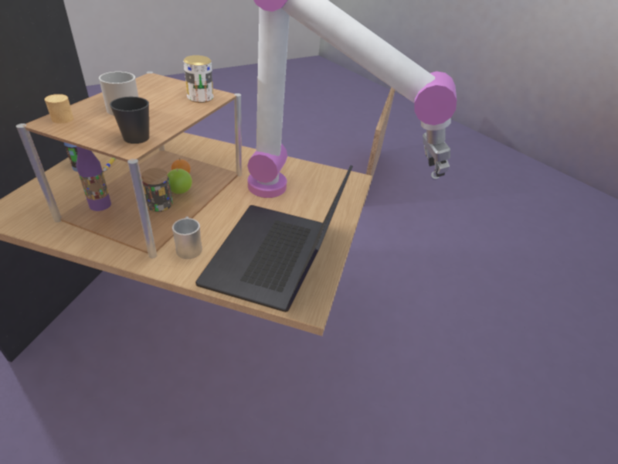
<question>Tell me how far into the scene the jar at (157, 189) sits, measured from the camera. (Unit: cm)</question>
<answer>112.5</answer>
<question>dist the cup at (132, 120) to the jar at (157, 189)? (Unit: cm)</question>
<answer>27.7</answer>
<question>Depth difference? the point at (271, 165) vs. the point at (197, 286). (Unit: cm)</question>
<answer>24.2</answer>
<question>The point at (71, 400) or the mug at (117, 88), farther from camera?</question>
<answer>point at (71, 400)</answer>
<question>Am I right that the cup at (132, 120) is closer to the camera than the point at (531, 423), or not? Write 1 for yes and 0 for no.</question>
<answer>1</answer>
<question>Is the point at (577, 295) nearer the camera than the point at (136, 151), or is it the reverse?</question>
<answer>point at (136, 151)</answer>
